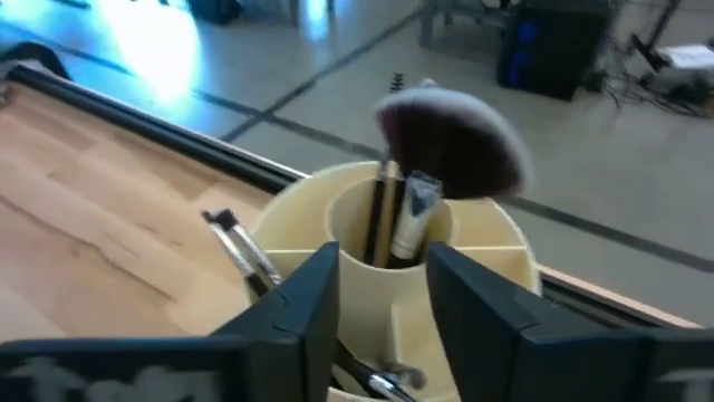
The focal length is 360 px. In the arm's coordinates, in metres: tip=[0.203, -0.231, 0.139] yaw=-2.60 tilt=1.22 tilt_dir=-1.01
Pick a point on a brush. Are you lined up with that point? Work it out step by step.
Brush: at (452, 139)
Spot straight below the gripper: (385, 360)
Error right in the image ~ 0.030 m
Error up in the image ~ 0.059 m
Image right, in the arm's axes = (cos(yaw), sin(yaw)) = (cos(-2.60), sin(-2.60)) = (-0.857, -0.516)
Image up, in the arm's axes = (-sin(yaw), cos(yaw)) = (0.516, -0.857)
Move = error right * image right + error up * image up = 0.030 * (-0.857, -0.516) + 0.059 * (0.516, -0.857) = (0.005, -0.066) m
New position = tip + move = (0.203, -0.231) + (0.005, -0.066) = (0.208, -0.297) m
Distance to move = sqrt(0.005**2 + (-0.066)**2) = 0.066 m
Lined up (within 0.02 m)? 0.066 >= 0.02, so no
